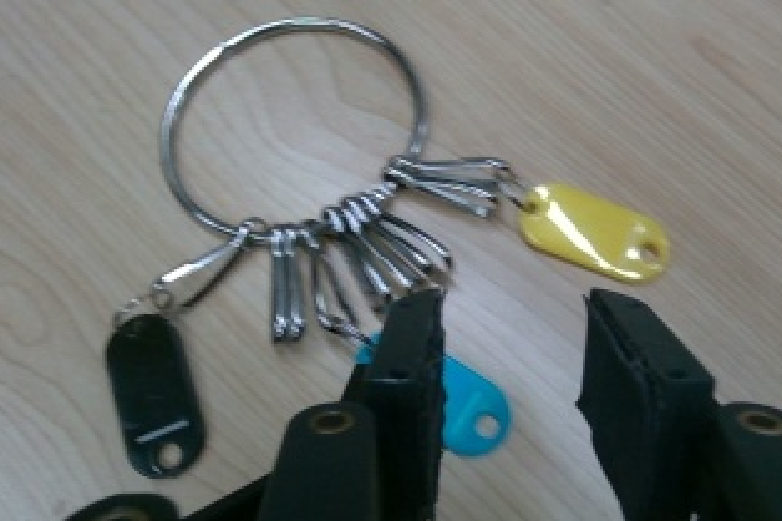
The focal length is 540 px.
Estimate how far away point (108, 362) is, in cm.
15.2
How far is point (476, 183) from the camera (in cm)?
17.5
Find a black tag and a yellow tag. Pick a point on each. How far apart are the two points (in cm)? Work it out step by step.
Black tag: pixel (155, 390), depth ~ 15.0 cm
Yellow tag: pixel (596, 230), depth ~ 16.8 cm
Difference across the image ~ 13.5 cm
Depth difference = 16.8 - 15.0 = 1.8 cm
Total distance = sqrt(difference across the image**2 + depth difference**2) = sqrt(13.5**2 + 1.8**2) = 13.6 cm
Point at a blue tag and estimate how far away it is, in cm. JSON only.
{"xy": [474, 412], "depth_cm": 15.2}
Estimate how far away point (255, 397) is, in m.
0.154
